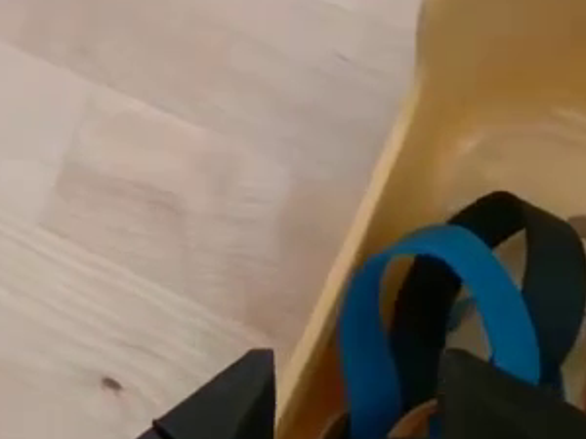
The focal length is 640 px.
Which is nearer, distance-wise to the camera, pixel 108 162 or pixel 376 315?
pixel 376 315

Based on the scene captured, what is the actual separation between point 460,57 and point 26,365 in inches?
5.89

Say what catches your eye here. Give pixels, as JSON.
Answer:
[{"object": "wide blue band", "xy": [502, 315]}]

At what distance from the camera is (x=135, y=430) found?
18.2cm

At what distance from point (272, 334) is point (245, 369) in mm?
84

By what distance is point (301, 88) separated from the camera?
0.18m

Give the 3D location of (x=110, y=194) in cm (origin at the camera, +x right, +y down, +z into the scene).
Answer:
(-5.4, -0.7, 18.7)

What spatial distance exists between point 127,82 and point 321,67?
0.06 metres

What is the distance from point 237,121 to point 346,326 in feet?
0.24

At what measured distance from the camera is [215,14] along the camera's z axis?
7.27 inches

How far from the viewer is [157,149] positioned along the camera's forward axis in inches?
7.29

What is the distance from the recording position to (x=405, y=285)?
0.16 metres

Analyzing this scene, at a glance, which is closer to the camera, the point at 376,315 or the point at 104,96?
the point at 376,315

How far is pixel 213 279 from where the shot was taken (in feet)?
0.59

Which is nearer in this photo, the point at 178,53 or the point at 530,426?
the point at 530,426

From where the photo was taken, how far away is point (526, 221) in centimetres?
14.1

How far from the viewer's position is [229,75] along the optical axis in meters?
0.18

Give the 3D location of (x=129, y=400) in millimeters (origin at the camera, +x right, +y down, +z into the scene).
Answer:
(-48, 54, 183)
